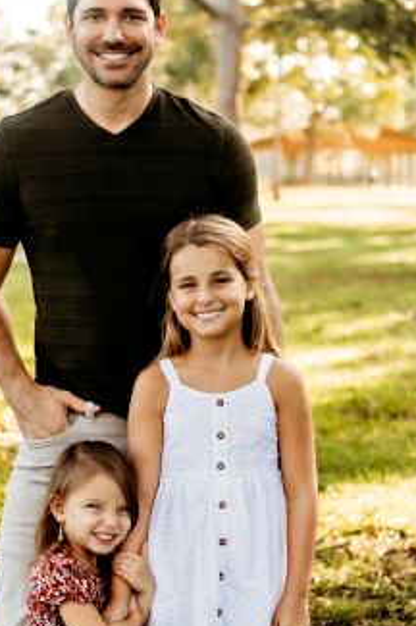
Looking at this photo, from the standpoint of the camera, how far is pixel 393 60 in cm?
3539

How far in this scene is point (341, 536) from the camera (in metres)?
8.01

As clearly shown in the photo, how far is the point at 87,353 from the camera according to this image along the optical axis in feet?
12.4

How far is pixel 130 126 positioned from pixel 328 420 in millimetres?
7526

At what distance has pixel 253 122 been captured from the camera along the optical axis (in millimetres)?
67550

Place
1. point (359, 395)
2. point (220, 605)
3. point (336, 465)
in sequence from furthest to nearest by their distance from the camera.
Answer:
point (359, 395) > point (336, 465) > point (220, 605)

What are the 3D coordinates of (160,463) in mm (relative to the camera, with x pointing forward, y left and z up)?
(3600, 110, -349)

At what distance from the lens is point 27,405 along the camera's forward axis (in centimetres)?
376

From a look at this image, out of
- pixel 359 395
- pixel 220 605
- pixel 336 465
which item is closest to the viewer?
pixel 220 605

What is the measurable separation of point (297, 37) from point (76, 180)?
3309cm

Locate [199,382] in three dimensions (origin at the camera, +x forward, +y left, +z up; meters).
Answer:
(3.59, 0.02, -0.16)

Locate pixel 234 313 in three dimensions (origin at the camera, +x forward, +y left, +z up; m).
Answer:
(3.53, -0.06, 0.00)

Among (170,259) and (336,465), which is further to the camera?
(336,465)

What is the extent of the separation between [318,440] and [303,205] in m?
43.3

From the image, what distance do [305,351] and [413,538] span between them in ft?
22.6

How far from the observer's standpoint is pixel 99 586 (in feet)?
11.8

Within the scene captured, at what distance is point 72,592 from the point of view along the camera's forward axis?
11.6 ft

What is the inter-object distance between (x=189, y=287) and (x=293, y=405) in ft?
1.20

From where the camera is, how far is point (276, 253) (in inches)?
1125

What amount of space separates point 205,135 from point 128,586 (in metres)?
1.09

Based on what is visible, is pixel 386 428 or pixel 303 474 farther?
pixel 386 428

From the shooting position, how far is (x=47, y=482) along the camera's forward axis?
3.78 m
